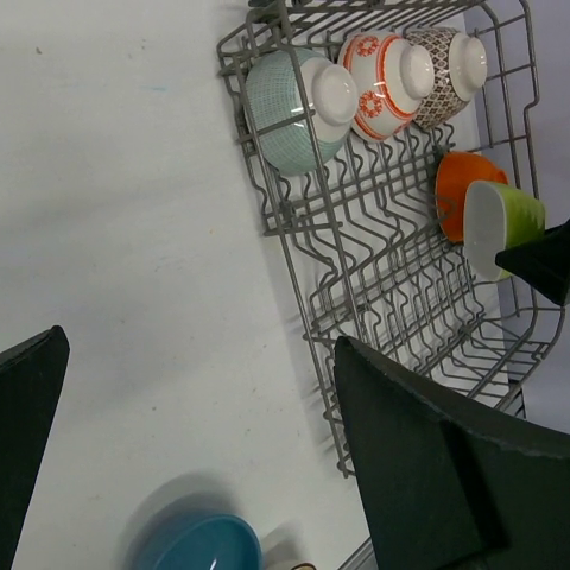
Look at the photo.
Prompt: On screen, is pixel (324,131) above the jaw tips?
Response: Yes.

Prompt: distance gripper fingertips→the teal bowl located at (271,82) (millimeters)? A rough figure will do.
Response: 303 millimetres.

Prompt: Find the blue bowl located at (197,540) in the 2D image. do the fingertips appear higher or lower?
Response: Higher.

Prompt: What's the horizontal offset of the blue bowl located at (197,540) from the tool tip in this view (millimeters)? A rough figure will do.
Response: Left: 11 millimetres.

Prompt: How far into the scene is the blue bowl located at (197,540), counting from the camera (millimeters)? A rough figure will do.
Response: 388 millimetres.

